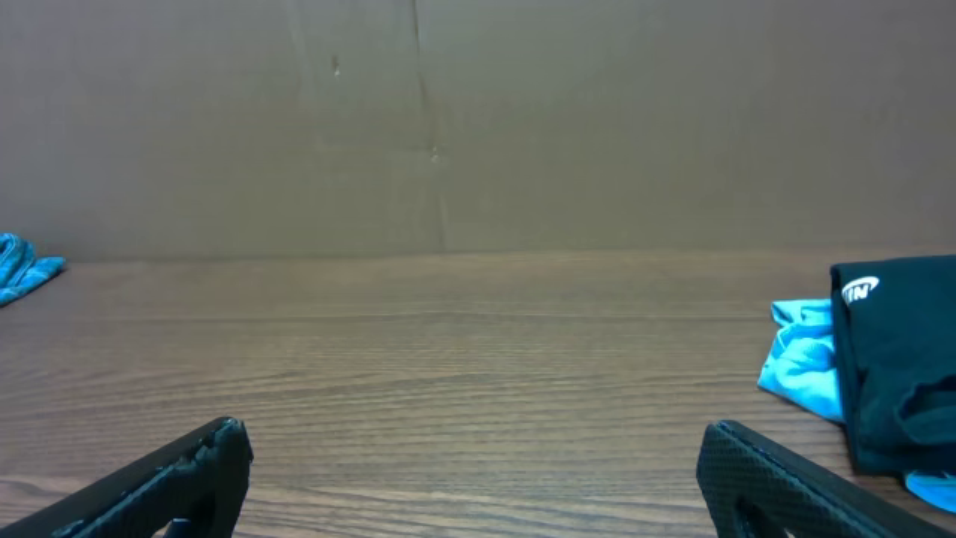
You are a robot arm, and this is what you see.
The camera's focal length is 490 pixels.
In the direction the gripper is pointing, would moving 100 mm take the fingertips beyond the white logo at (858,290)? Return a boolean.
false

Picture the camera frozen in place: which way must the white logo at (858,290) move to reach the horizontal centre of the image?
left

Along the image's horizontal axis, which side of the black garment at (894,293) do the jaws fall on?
left

